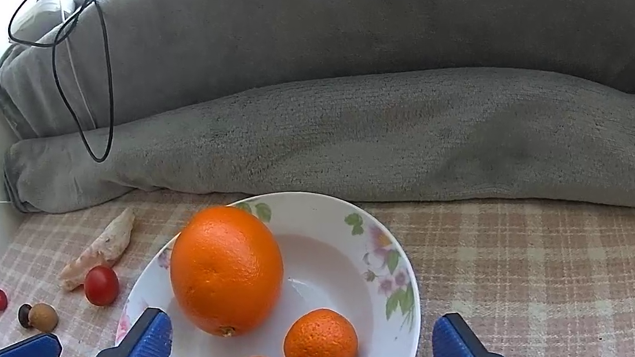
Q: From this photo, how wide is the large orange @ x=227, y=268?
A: Around 6.3 centimeters.
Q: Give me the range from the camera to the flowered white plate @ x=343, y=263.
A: Around 20.9 centimeters.
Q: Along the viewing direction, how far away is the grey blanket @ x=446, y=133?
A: Around 21.6 centimeters.
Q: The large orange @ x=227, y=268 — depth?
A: Around 17.4 centimeters.
